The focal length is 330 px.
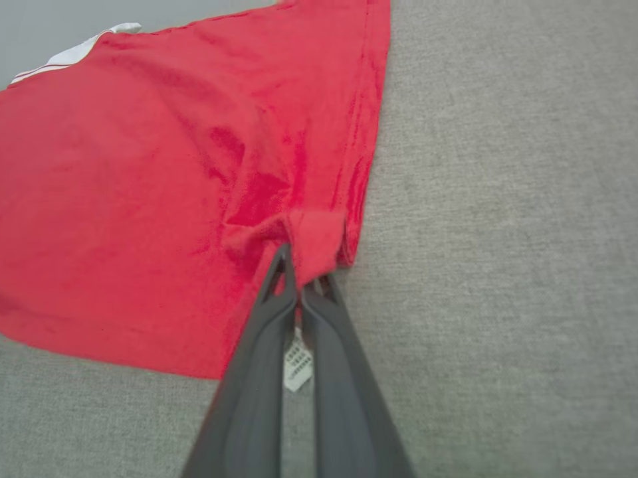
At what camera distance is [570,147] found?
148 mm

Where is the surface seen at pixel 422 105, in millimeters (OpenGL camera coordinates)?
(56, 73, -177)

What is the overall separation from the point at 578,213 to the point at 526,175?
2.5cm

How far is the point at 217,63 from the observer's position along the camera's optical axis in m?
0.235

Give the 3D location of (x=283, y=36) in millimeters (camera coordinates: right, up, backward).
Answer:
(-27, 153, -239)

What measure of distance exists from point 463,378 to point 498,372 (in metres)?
0.012

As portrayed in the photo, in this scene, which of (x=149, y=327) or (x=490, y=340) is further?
(x=149, y=327)

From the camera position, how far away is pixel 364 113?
0.175 meters

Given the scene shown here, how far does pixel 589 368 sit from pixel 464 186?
0.082 m

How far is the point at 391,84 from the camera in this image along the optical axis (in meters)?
0.190

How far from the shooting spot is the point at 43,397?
14.9cm

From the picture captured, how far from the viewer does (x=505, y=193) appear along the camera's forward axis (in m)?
0.144

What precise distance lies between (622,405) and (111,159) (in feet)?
0.930

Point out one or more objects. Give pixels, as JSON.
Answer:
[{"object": "small white care label", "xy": [298, 363]}]

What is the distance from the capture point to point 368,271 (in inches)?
5.54

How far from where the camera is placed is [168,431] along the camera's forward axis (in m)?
0.131

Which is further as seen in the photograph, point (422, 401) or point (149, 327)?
point (149, 327)
